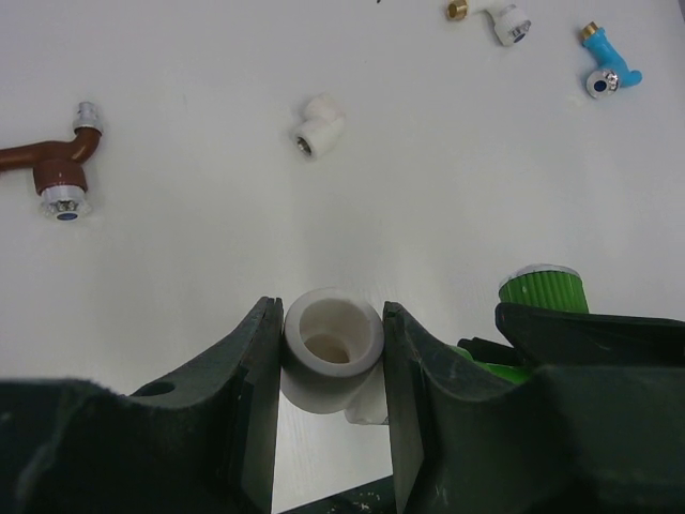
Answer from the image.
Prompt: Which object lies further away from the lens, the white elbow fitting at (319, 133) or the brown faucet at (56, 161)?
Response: The white elbow fitting, it's more distant.

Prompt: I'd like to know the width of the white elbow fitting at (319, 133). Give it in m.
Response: My estimate is 0.057 m.

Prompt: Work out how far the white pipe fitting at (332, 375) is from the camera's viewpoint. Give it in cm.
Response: It's about 12.6 cm away.

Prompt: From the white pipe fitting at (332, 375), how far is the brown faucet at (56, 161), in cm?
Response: About 34.0 cm.

